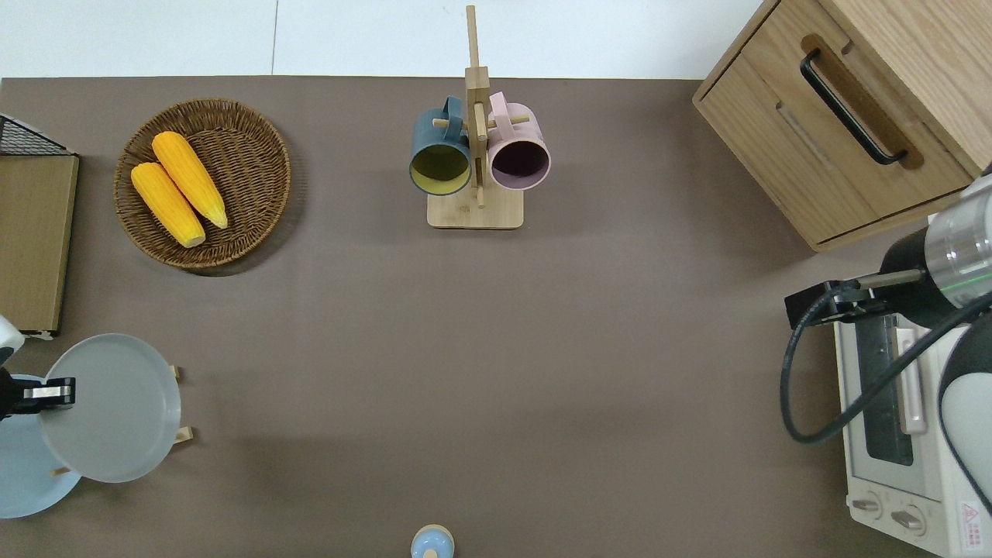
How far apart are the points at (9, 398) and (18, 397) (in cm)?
1.2
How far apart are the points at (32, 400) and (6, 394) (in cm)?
3.0
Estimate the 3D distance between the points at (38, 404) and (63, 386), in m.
0.053
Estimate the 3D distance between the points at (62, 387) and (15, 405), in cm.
3.8
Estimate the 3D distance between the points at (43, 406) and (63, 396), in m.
0.057
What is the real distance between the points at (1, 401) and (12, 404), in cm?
1.6
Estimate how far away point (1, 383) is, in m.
0.494
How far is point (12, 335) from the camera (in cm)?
45.3
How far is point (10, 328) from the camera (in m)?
0.456
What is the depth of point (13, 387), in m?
0.508
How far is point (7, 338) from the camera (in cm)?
45.0
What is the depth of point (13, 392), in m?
0.507
